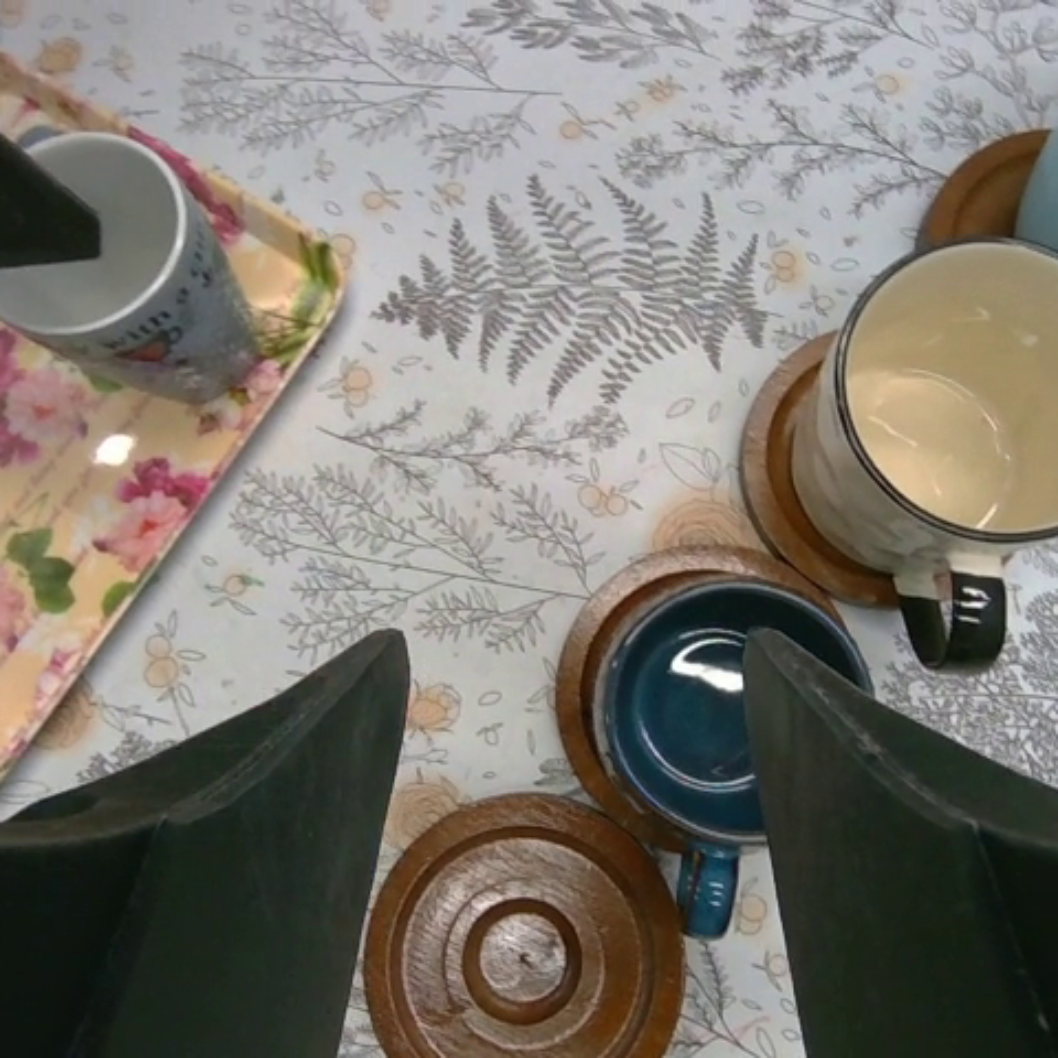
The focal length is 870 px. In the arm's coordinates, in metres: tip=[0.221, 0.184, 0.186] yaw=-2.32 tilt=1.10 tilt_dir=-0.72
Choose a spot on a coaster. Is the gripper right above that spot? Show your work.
Coaster: pixel (525, 924)
Going straight down, the gripper lands at: (601, 685)
Gap right in the image: about -0.029 m
Gap up in the image: about -0.077 m
Image right, in the arm's axes = (cos(yaw), sin(yaw)) = (cos(-2.32), sin(-2.32)) = (-0.681, -0.732)
Image up, in the arm's axes = (-sin(yaw), cos(yaw)) = (0.732, -0.681)
Move = gap right * image right + gap up * image up = -0.029 * (-0.681, -0.732) + (-0.077) * (0.732, -0.681) = (-0.037, 0.074) m
Goal = tip + move = (0.221, 0.184) + (-0.037, 0.074) = (0.184, 0.258) m
Distance to move = sqrt((-0.037)^2 + 0.074^2) = 0.083 m
Lined up (within 0.02 m)? 0.083 >= 0.02, so no
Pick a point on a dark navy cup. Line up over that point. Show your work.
Dark navy cup: pixel (673, 737)
Going straight down, the gripper lands at: (601, 685)
Gap right in the image: about 0.023 m
Gap up in the image: about -0.014 m
Image right, in the arm's axes = (cos(yaw), sin(yaw)) = (cos(-2.32), sin(-2.32)) = (-0.681, -0.732)
Image up, in the arm's axes = (-sin(yaw), cos(yaw)) = (0.732, -0.681)
Move = gap right * image right + gap up * image up = 0.023 * (-0.681, -0.732) + (-0.014) * (0.732, -0.681) = (-0.026, -0.007) m
Goal = tip + move = (0.221, 0.184) + (-0.026, -0.007) = (0.195, 0.177) m
Distance to move = sqrt((-0.026)^2 + (-0.007)^2) = 0.027 m
Already lined up (within 0.02 m)? 0.027 >= 0.02, so no
